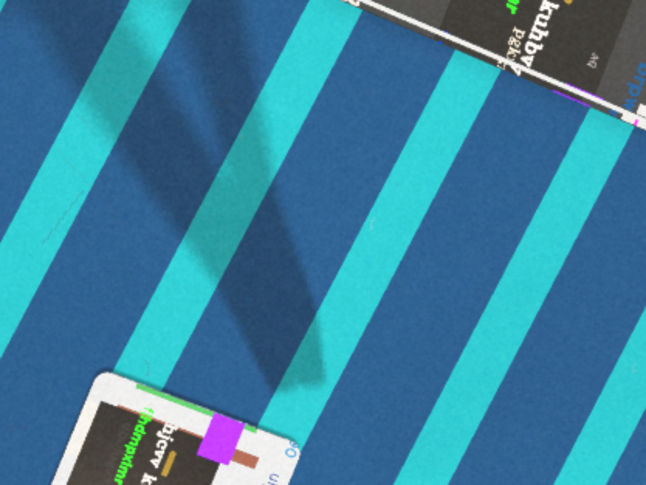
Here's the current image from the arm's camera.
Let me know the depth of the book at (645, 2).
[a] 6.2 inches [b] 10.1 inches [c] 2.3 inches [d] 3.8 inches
a

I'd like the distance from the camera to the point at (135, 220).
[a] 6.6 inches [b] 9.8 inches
a

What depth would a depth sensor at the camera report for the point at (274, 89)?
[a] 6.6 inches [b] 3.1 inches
a

